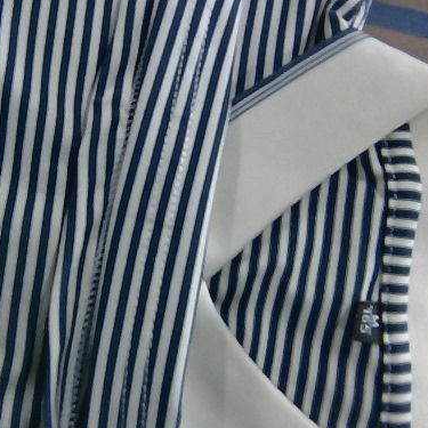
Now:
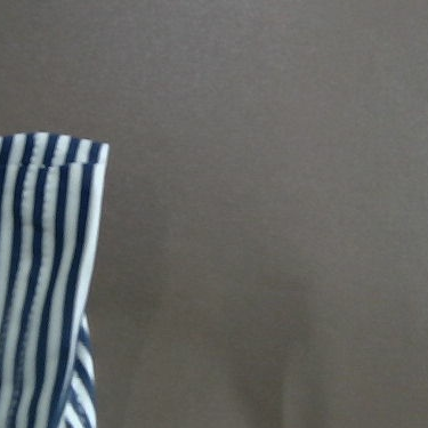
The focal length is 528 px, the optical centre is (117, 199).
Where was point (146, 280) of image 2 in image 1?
out of view
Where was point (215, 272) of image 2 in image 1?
out of view
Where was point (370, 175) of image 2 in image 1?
out of view
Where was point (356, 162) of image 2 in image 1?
out of view
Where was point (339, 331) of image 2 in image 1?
out of view
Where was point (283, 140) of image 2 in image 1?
out of view
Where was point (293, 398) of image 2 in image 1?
out of view
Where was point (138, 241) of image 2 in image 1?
out of view
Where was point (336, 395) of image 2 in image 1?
out of view
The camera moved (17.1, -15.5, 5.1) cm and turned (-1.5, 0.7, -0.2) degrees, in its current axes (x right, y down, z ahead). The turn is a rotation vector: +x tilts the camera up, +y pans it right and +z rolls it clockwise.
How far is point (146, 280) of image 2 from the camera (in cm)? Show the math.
Same point in image 1: out of view, so can't triangulate
Estimated depth ≈ 16.4 cm
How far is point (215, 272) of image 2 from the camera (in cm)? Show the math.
Same point in image 1: out of view, so can't triangulate
Estimated depth ≈ 16.8 cm
